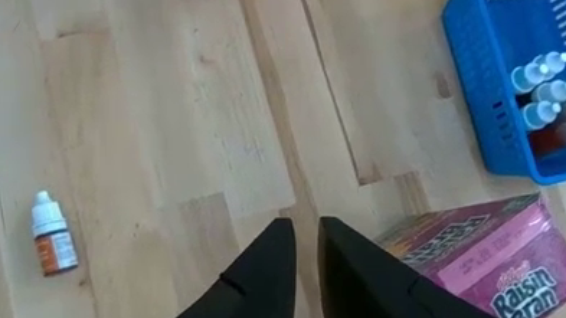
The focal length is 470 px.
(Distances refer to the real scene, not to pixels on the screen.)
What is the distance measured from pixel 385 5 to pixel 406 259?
0.200 m

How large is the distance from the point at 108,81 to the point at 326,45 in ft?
0.482

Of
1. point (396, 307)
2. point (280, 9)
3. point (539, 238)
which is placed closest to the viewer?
point (396, 307)

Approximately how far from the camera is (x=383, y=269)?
3.09 inches

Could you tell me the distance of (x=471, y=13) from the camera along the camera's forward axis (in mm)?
306

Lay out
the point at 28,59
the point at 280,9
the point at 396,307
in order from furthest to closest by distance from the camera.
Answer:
the point at 280,9
the point at 28,59
the point at 396,307

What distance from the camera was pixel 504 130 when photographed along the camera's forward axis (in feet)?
0.969

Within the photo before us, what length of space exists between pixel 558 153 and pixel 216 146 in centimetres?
22.4

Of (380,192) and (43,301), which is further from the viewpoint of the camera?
(380,192)

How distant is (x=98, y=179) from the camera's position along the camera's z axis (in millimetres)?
282

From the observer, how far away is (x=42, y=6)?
0.972ft

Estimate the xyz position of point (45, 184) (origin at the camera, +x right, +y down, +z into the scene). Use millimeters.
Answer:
(-142, 15, 276)

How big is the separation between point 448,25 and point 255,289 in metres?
0.318

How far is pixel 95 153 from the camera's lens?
0.935 feet

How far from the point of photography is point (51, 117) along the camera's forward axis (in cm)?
28.4

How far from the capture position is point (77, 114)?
28.7cm

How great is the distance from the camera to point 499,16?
0.355 m

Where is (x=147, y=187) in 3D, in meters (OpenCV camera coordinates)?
(-0.083, 0.018, 0.287)

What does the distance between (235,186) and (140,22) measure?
12.5 centimetres

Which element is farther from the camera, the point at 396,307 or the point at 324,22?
the point at 324,22

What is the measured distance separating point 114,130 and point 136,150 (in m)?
0.019

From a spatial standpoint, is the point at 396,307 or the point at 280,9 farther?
the point at 280,9

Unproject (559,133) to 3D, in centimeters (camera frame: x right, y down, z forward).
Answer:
(17.8, -1.7, 30.5)
